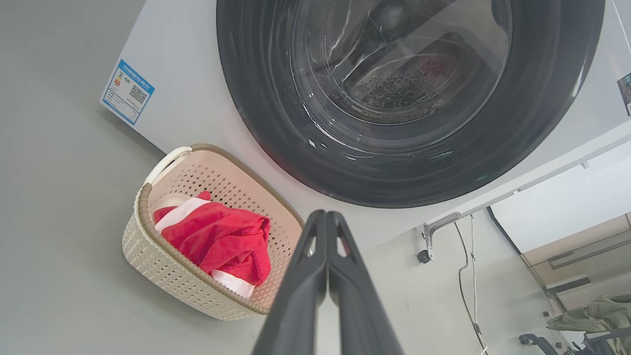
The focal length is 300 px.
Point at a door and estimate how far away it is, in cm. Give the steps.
Location: (547, 109)
Endpoints: (227, 84), (582, 84)
Apparent span = 582 - 227 = 355 px
True span ~ 44.1 cm
Distance from the camera = focal length * true span / apparent span = 300 * 44.1 / 355 = 37.3 cm
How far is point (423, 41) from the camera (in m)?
0.407
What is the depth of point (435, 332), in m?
0.994
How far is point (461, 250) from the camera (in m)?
1.711
